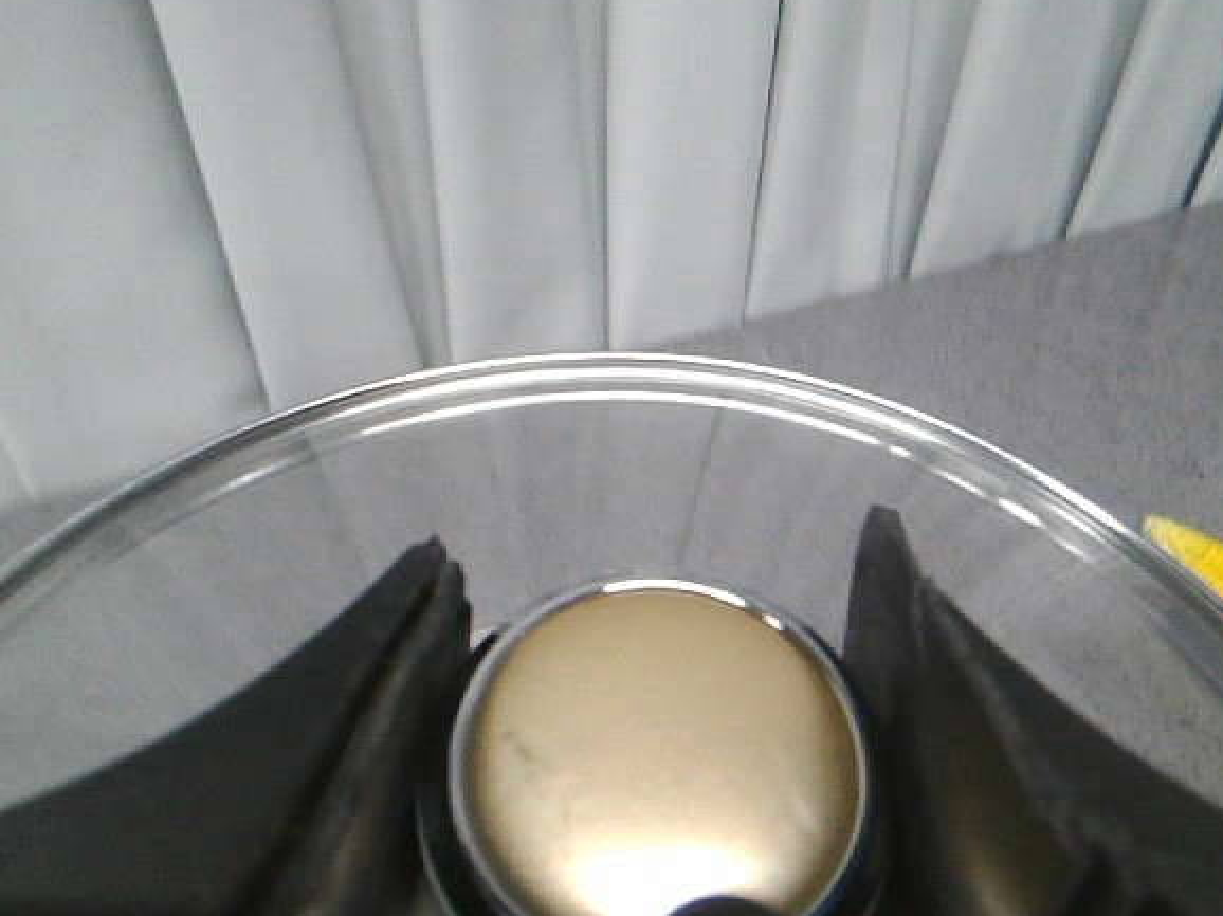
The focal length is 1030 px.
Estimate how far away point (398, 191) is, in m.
0.498
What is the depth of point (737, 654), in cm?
10.3
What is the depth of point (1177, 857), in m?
0.067
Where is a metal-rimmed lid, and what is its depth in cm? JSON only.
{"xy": [661, 745], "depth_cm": 9.5}
